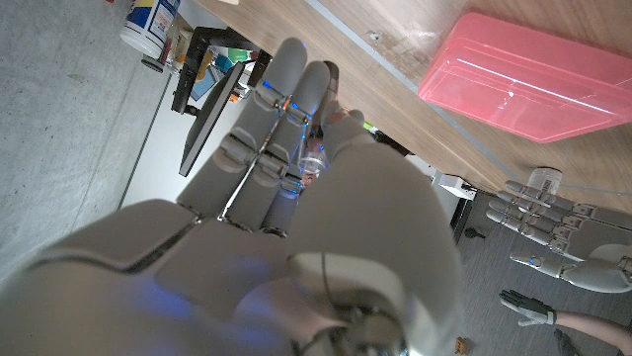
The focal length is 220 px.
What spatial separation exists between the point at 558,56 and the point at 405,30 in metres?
0.17

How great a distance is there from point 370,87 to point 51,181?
4.150 feet

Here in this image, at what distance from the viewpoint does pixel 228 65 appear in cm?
114.6

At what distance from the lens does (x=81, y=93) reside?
859 millimetres

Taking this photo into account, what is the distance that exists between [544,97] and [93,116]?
1.49 metres

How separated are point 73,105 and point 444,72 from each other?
4.051 feet

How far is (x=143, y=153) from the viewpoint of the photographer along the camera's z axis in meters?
1.94

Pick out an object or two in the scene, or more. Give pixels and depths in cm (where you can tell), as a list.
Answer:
- lipstick (313,160)
- pink tray (533,79): 23.8 cm

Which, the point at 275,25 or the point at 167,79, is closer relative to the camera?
the point at 275,25

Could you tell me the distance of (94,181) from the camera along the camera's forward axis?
1.26 m

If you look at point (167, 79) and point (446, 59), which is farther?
point (167, 79)

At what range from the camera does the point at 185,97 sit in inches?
31.51

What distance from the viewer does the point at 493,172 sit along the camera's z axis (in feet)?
2.18

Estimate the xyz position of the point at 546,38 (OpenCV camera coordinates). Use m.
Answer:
(0.256, -0.146, 0.238)

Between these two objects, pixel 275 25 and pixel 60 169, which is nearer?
pixel 275 25

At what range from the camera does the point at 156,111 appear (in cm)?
194.5

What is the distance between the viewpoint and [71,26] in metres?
0.69

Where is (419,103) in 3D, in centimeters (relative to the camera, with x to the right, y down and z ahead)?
(23.7, -16.3, 48.2)
